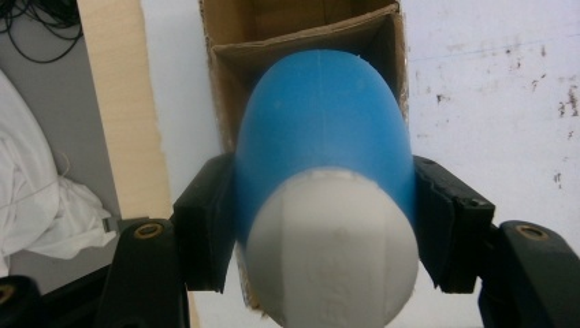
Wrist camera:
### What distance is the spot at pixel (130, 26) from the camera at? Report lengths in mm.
336 mm

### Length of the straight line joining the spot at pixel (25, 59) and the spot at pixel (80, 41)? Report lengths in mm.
234 mm

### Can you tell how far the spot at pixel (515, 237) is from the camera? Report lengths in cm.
6.6 cm

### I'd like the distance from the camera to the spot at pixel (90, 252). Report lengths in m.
1.149 m

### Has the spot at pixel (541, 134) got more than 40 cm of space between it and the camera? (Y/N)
N

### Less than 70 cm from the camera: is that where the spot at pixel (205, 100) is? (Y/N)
Y

